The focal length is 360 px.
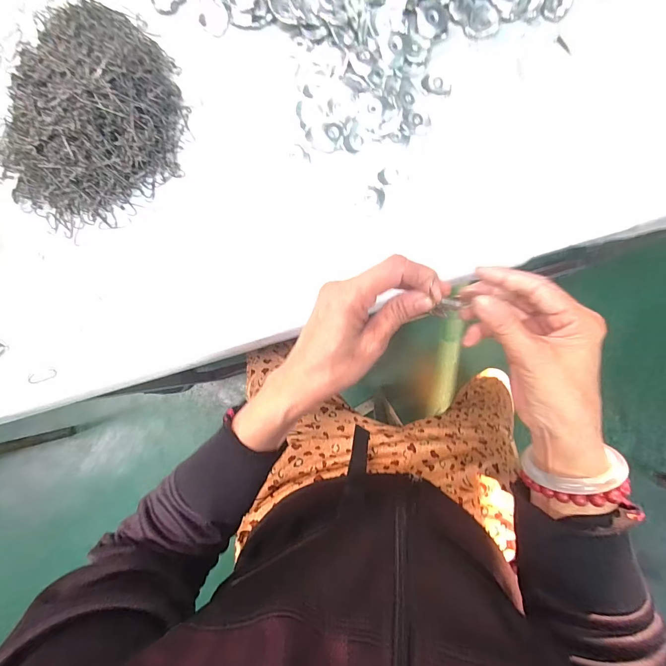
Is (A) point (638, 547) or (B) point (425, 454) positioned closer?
(B) point (425, 454)

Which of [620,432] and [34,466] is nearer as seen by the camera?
[620,432]

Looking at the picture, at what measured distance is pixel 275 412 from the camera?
0.823ft

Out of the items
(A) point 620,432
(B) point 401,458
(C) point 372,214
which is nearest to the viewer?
(C) point 372,214

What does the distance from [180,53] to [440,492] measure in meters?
0.608

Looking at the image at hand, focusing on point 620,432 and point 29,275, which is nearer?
point 29,275

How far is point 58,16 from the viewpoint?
371 mm

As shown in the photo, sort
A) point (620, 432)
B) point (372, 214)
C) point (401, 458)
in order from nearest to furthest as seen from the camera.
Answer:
point (372, 214) < point (401, 458) < point (620, 432)

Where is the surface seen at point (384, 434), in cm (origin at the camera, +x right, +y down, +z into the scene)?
(7.2, 14.2, 49.6)

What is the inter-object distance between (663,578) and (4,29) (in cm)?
198.9

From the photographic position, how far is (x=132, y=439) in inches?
48.39

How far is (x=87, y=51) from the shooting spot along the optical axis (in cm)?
37.1

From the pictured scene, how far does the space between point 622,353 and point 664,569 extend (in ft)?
2.257

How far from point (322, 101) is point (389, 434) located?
42.7 centimetres

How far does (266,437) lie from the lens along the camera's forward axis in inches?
10.20

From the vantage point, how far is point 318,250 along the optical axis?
0.424 m

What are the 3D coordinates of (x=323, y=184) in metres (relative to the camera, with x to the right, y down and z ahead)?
(-0.011, -0.173, 0.416)

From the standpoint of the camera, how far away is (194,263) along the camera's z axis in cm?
43.6

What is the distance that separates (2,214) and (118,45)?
0.249m

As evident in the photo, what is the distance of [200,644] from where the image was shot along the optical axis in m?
0.170

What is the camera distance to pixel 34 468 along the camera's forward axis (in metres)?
1.343

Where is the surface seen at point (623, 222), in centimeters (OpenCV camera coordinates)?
(32.0, -12.2, 39.2)

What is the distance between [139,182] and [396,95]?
31.8cm
